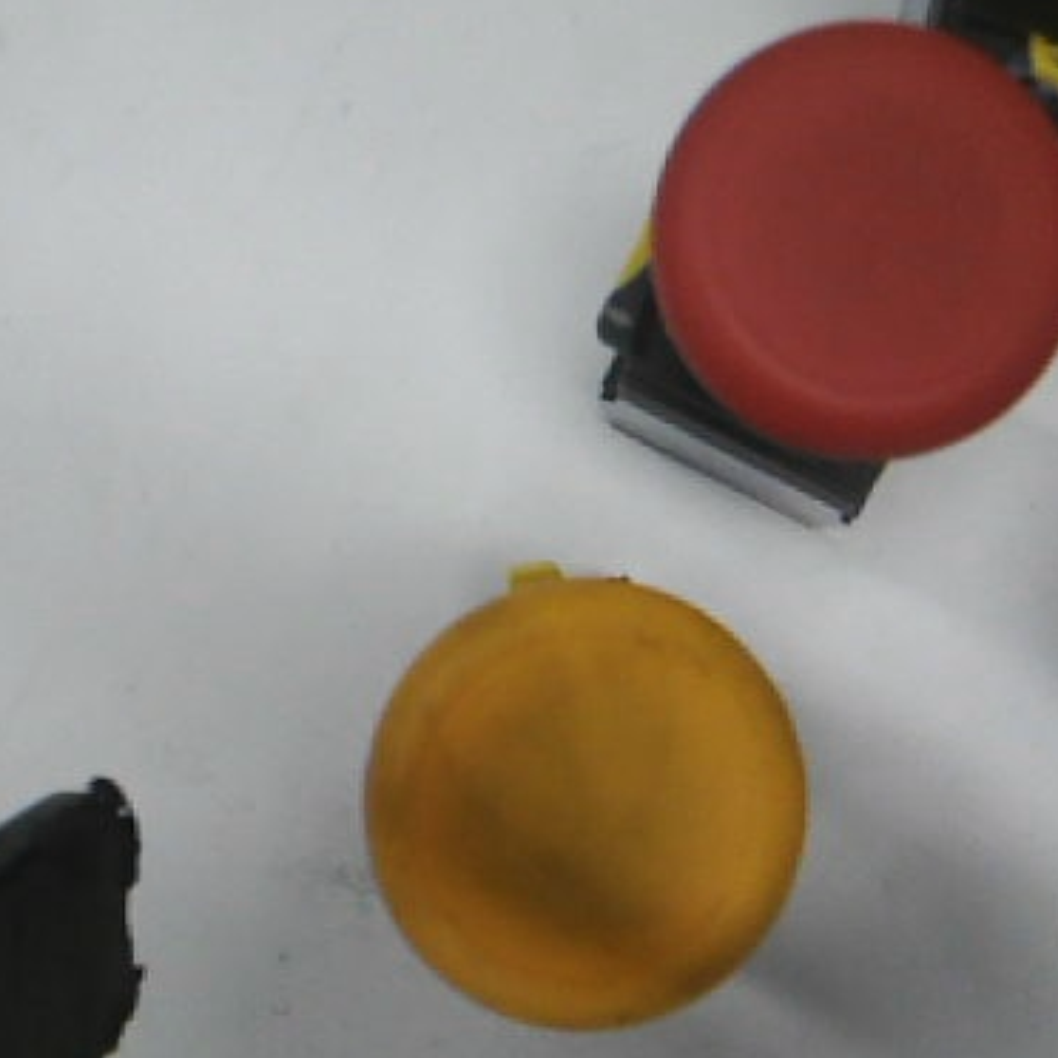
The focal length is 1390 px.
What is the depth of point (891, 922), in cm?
19.3
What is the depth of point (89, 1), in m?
0.19
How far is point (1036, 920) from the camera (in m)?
0.19
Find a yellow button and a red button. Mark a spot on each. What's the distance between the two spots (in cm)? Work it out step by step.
Yellow button: at (584, 772), depth ≈ 11.8 cm
Red button: at (868, 200), depth ≈ 12.1 cm
Gap across the image ≈ 5.5 cm
Depth gap = 12.1 - 11.8 = 0.3 cm
Total distance = √(gap across the image² + depth gap²) = √(5.5² + 0.3²) = 5.5 cm
